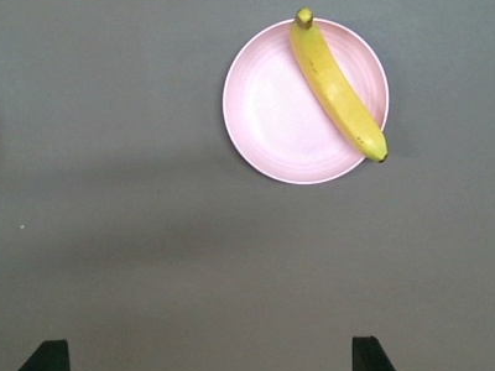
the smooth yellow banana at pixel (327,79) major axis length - 7.1 inches
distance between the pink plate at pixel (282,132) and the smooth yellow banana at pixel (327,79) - 3.6 inches
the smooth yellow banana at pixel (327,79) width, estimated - 1.5 inches
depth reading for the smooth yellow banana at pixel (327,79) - 21.3 inches
